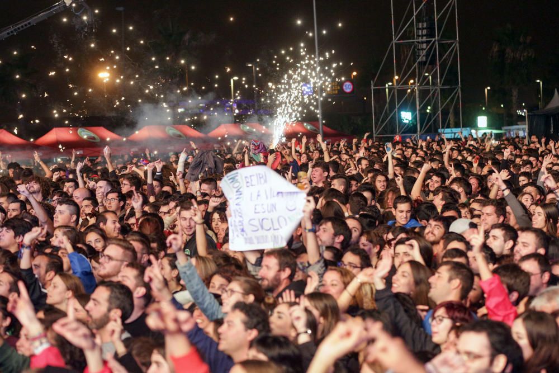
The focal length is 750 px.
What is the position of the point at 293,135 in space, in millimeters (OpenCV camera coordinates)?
(686, -2447, 35906)

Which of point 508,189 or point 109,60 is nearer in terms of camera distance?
point 508,189

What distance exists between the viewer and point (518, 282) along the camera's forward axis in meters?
5.75

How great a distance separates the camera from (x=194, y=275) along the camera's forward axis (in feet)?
18.3

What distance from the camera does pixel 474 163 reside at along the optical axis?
52.3 ft

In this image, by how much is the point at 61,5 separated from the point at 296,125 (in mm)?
13777

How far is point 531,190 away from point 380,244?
11.1 ft

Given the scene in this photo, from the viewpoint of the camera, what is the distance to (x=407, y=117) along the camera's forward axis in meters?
33.4

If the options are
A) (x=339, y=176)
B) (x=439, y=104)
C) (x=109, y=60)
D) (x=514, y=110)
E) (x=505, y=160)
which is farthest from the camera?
(x=514, y=110)

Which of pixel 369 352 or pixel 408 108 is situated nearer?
pixel 369 352

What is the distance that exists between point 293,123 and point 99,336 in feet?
104

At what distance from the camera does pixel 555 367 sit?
14.5 feet

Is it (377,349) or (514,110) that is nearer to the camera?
(377,349)

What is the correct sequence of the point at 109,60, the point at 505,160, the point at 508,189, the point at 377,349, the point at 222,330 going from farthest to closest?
the point at 109,60
the point at 505,160
the point at 508,189
the point at 222,330
the point at 377,349

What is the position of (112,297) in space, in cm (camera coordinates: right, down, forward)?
(-123, 82, 547)

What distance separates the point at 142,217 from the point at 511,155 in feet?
39.0

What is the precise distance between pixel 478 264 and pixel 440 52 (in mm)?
54441

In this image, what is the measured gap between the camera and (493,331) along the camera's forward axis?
4129mm

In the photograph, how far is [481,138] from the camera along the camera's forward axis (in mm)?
30422

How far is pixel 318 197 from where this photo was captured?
1041 cm

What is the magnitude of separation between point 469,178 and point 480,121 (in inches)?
1684

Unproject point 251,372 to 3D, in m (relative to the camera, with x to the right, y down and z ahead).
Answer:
(-0.14, 0.94, 3.77)

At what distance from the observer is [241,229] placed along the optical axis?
7086mm
